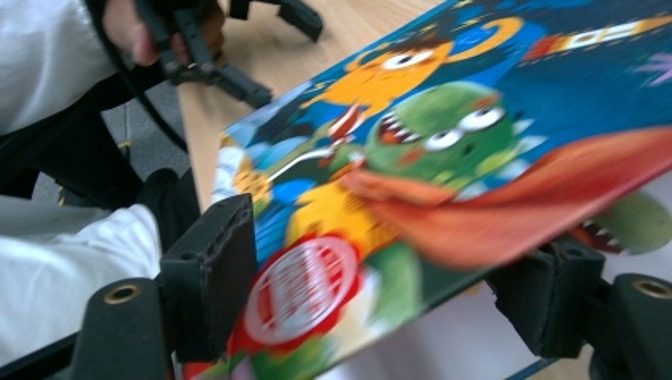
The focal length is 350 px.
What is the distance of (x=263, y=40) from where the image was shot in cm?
31.8

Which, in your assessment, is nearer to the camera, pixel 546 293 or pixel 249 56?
pixel 546 293

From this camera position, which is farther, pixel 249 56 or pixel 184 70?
pixel 249 56

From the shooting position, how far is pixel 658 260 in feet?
0.446

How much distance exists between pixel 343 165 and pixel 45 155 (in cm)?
41.6

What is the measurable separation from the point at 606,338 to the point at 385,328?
1.70 inches

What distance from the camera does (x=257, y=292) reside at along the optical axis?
9.4 cm

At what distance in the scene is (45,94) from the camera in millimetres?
307

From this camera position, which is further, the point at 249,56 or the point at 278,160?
the point at 249,56

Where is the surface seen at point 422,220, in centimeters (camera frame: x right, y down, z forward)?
(2.6, 0.9, 10.2)

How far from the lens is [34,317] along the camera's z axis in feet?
0.735

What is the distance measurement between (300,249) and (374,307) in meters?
0.033

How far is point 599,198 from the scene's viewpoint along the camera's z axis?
81 millimetres

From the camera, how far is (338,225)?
116 mm

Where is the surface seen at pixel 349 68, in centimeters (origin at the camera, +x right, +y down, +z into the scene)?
(0.8, -7.0, 19.9)

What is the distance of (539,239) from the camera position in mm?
69

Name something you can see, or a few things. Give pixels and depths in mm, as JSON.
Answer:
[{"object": "book", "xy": [476, 159], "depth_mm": 109}]

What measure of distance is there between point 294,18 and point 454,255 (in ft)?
0.813
